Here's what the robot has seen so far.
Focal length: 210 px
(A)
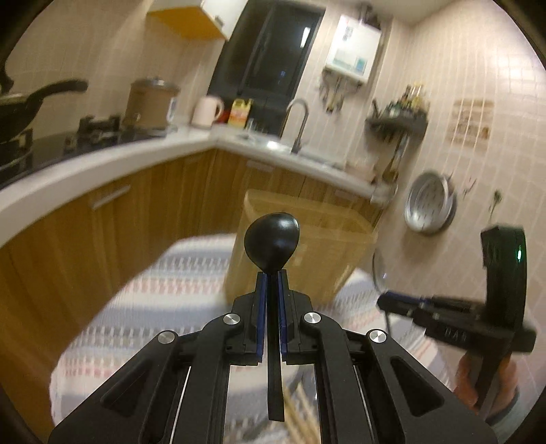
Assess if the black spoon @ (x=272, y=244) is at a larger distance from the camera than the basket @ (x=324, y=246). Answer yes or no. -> no
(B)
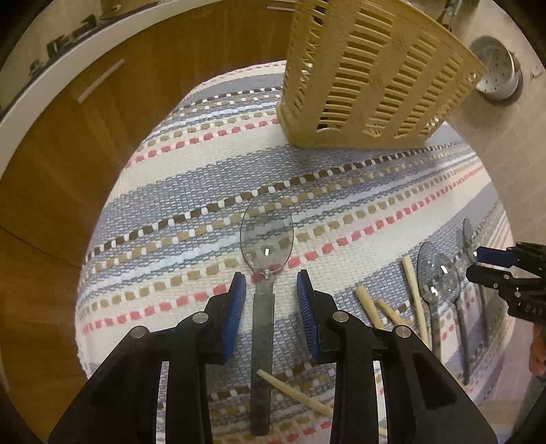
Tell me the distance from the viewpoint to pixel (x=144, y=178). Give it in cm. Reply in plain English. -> Relative to the camera, pixel (x=144, y=178) sits at a depth of 14.7cm.
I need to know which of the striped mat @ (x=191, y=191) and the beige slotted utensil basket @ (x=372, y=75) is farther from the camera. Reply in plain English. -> Looking at the striped mat @ (x=191, y=191) and the beige slotted utensil basket @ (x=372, y=75), the one further back is the striped mat.
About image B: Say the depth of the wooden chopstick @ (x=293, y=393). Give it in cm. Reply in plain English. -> The wooden chopstick @ (x=293, y=393) lies at roughly 10.2cm from the camera.
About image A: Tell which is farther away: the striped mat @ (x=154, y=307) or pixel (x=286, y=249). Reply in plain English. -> Seen from the camera, of the striped mat @ (x=154, y=307) and pixel (x=286, y=249) the further one is the striped mat @ (x=154, y=307).
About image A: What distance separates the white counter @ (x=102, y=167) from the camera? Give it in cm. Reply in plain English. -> The photo places the white counter @ (x=102, y=167) at a depth of 31.9cm.
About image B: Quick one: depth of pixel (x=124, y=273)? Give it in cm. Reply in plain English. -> The distance between the lens and pixel (x=124, y=273) is 12.1cm.
